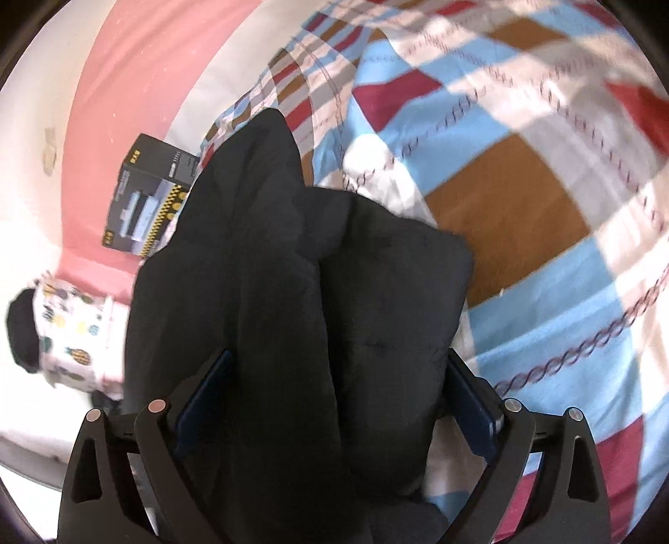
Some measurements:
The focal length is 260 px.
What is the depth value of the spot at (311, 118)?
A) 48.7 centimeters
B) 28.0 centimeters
B
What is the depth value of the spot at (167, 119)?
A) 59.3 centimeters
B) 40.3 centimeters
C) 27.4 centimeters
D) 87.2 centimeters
A
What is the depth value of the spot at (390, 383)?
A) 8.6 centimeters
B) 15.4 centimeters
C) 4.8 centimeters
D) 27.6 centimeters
A
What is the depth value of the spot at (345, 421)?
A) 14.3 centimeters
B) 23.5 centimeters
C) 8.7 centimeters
C
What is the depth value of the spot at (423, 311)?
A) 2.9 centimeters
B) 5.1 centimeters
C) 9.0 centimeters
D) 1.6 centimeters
C
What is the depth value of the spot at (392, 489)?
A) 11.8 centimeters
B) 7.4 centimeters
B
